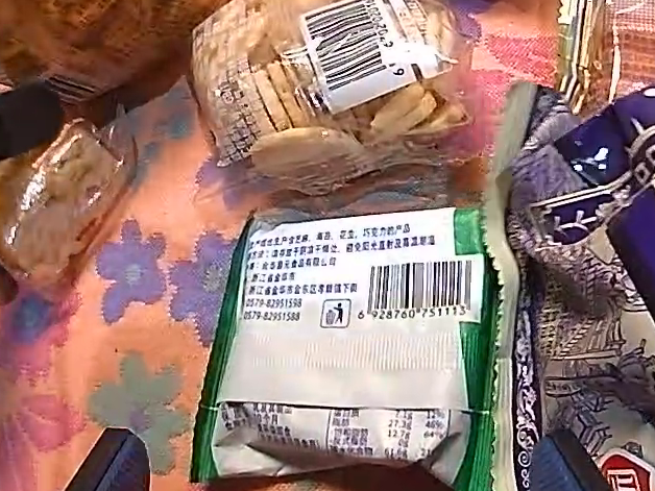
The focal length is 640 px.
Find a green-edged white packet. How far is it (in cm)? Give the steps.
Pixel: (357, 328)
Edges: (343, 466), (354, 217)
Apparent size = √((354 - 343)² + (466 - 217)²) = 249 px
Real size ≈ 5.4 cm
Depth = focal length × real size / apparent size = 640 × 5.4 / 249 = 13.9 cm
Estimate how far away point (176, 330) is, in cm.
17.1
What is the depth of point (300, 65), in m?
0.141
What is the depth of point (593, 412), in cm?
10.7
